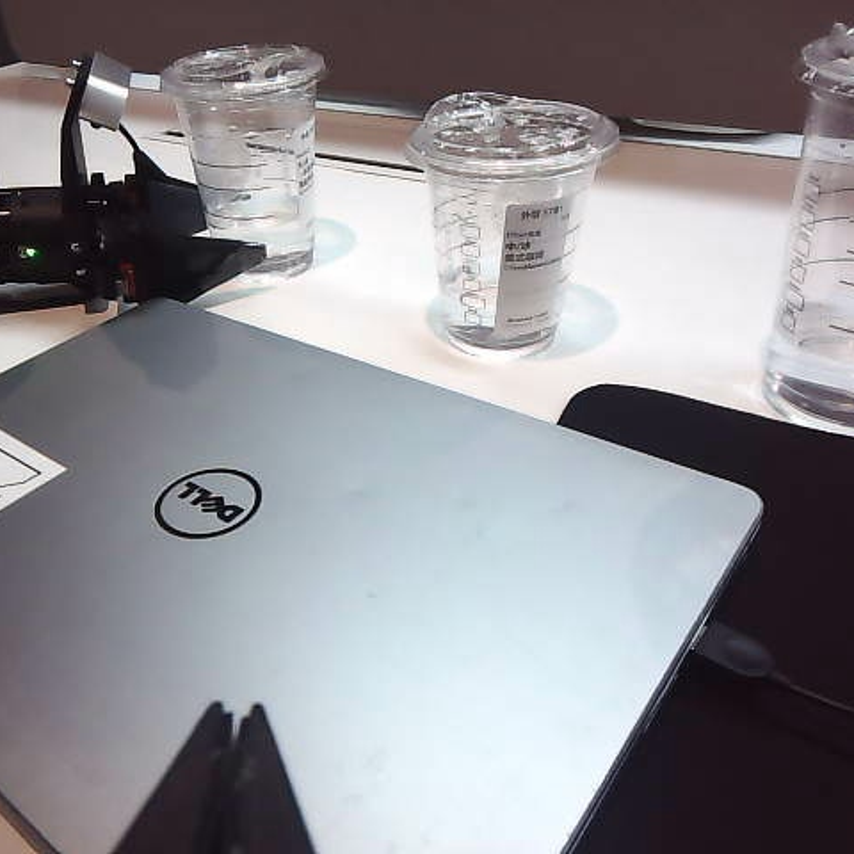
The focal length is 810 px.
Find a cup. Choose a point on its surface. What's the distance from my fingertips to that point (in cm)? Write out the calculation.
Where the fingertips would meet: pixel (240, 739), depth ≈ 9.6 cm
Cup: pixel (244, 98), depth ≈ 43.6 cm
Forward = object depth - fingertip depth = 43.6 - 9.6 = 34.0 cm
Right of the fingertips ≈ -3.0 cm
Down from the fingertips ≈ -21.2 cm
Total distance = sqrt(forward^2 + right^2 + down^2) = sqrt(34.0^2 + (-3.0)^2 + (-21.2)^2) = 40.2 cm
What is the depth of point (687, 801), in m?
0.212
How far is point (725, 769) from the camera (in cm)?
21.8
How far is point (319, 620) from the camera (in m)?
0.248
